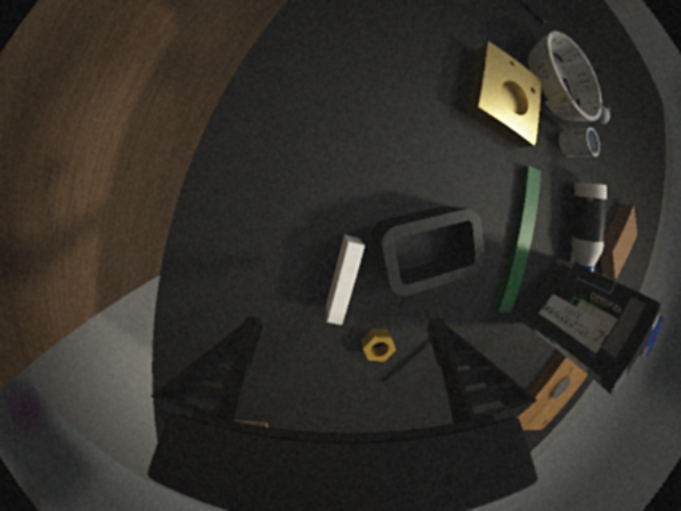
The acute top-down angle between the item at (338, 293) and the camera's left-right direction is 76 degrees.
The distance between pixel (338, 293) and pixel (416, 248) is 0.071 m.
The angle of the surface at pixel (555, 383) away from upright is 83 degrees.
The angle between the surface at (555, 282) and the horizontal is 90 degrees.
